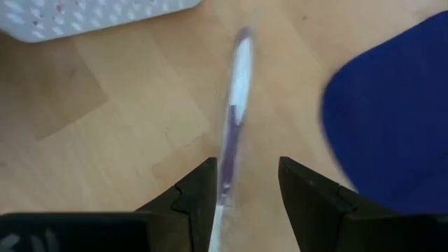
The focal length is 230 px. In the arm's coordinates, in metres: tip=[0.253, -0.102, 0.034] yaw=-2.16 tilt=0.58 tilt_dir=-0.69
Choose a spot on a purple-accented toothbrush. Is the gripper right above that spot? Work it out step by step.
Purple-accented toothbrush: at (237, 92)
Spot straight below the gripper: (237, 168)
Gap right in the picture: about 0.000 m
Gap up in the picture: about 0.049 m
Picture right, in the arm's axes = (cos(yaw), sin(yaw)) = (cos(-2.16), sin(-2.16)) = (-0.556, -0.831)
Picture up, in the arm's axes = (-sin(yaw), cos(yaw)) = (0.831, -0.556)
Move = gap right * picture right + gap up * picture up = 0.000 * (-0.556, -0.831) + 0.049 * (0.831, -0.556) = (0.041, -0.027) m
Target = tip + move = (0.253, -0.102) + (0.041, -0.027) = (0.294, -0.129) m
Distance to move = sqrt(0.041^2 + (-0.027)^2) = 0.049 m
Lined up (within 0.02 m)? 0.049 >= 0.02, so no
